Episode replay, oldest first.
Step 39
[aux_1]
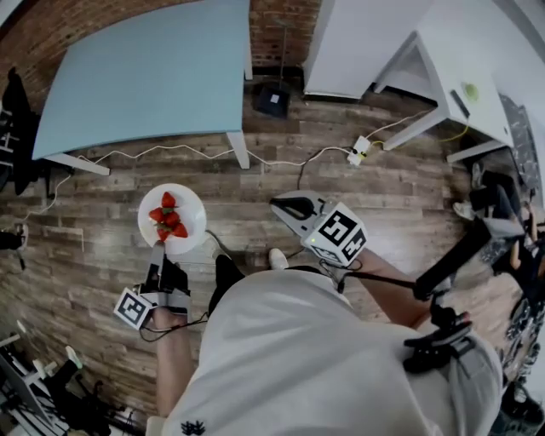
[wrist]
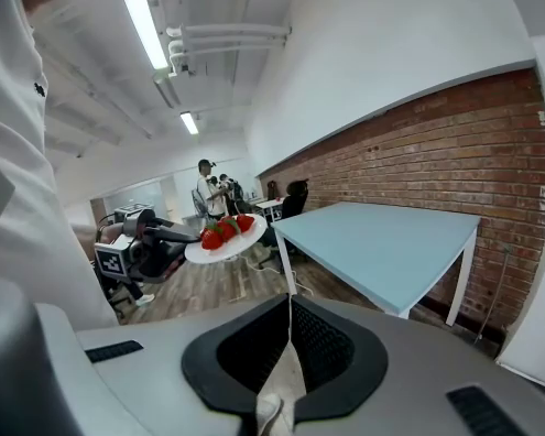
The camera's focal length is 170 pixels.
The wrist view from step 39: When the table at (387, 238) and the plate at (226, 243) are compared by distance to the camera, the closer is the plate.
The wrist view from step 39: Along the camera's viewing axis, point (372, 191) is 1.22 m out.
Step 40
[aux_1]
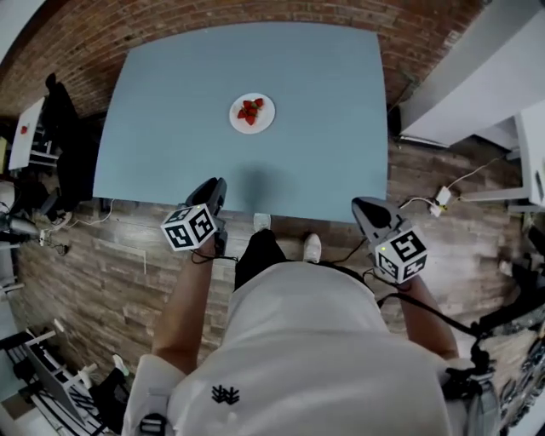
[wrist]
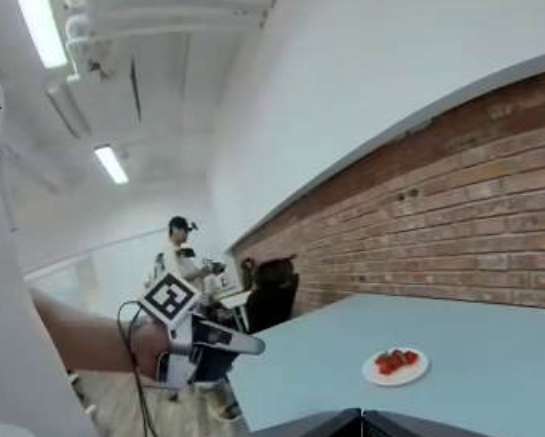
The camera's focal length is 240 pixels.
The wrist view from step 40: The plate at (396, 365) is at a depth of 0.40 m.
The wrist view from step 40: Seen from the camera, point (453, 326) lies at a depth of 0.50 m.
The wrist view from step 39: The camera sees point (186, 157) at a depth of 4.62 m.
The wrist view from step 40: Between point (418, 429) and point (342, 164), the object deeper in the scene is point (342, 164).
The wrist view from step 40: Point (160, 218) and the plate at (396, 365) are 5.00 m apart.
